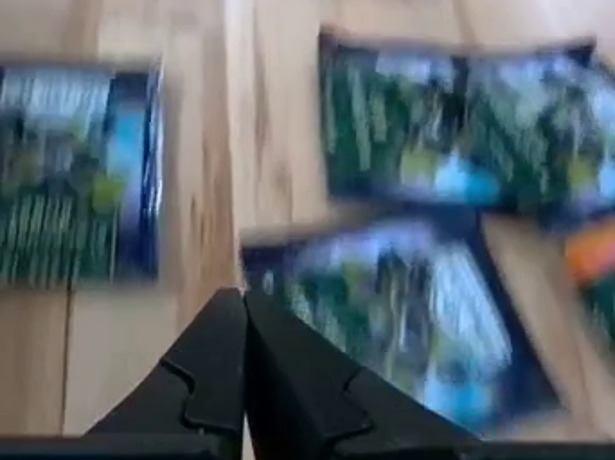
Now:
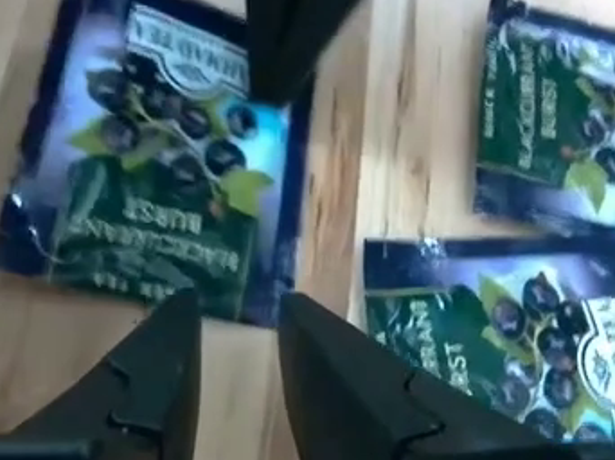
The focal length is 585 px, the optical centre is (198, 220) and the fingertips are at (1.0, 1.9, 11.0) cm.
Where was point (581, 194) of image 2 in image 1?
[417, 176]
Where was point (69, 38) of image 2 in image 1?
out of view
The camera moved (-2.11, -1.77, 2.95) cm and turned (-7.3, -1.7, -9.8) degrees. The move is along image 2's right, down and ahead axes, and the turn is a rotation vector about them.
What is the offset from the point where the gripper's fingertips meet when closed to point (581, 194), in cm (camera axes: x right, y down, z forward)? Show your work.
In image 1: (417, 176)
Lens distortion: small
Without the rotation = (417, 176) rotated by (7.3, 1.7, 9.8) degrees = (451, 140)
Shift in x = 451 - 581 = -130 px
Pixels from centre = 451 - 198 = 253 px
Depth = (focal length * move right - pixels from centre * move ahead) / shift = (585 * (-2.11) - 253 * 2.95) / (-130) = (-1234.35 - 746.35) / (-130) = -1980.7 / (-130) = 15.2 cm
Right of the camera ≈ 10.1 cm
Down from the camera ≈ -0.7 cm
Offset = (right, down, depth) - fingertips = (10.1, -0.7, 15.2) - (1.0, 1.9, 11.0) = (9.1, -2.6, 4.2) cm
Between the fingers? no
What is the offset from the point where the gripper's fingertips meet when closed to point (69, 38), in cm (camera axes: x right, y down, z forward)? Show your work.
In image 1: out of view, so can't triangulate
Depth by eye ≈ 14.0 cm
Right of the camera = (x - centre x) * depth / focal length = (69 - 198) * 14.0 / 585 = -3.1 cm
Down from the camera = (y - centre y) * depth / focal length = (38 - 220) * 14.0 / 585 = -4.4 cm
Offset = (right, down, depth) - fingertips = (-3.1, -4.4, 14.0) - (1.0, 1.9, 11.0) = (-4.1, -6.3, 3.0) cm
Between the fingers? no
